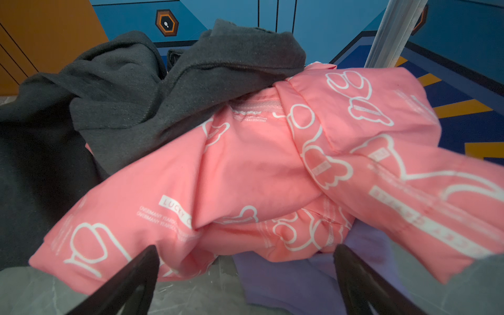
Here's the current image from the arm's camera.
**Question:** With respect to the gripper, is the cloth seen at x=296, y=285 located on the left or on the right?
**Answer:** Going by the photo, right.

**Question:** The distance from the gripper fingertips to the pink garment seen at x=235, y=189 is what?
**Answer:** Approximately 3.3 centimeters.

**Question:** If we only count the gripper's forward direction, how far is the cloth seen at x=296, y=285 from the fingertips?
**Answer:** Roughly 2.1 centimeters.

